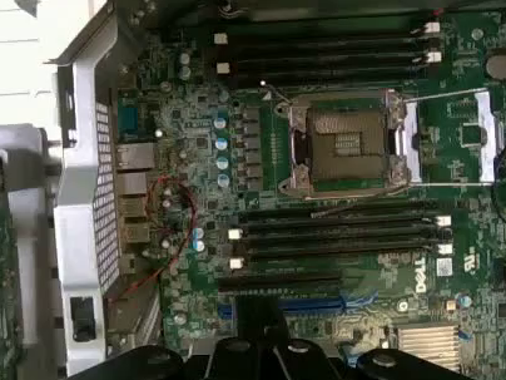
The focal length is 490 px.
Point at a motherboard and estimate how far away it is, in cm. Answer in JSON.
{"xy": [306, 161], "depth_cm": 35.4}
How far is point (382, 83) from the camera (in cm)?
35.7
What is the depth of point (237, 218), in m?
0.354
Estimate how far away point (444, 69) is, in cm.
35.8
